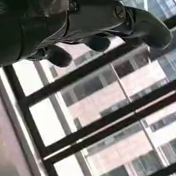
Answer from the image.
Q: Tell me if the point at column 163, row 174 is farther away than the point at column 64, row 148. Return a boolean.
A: False
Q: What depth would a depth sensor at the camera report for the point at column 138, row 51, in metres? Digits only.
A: 2.42
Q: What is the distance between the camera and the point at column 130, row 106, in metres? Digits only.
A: 2.33
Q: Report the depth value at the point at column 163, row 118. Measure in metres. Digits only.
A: 2.23
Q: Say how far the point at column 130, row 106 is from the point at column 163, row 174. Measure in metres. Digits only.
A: 0.63
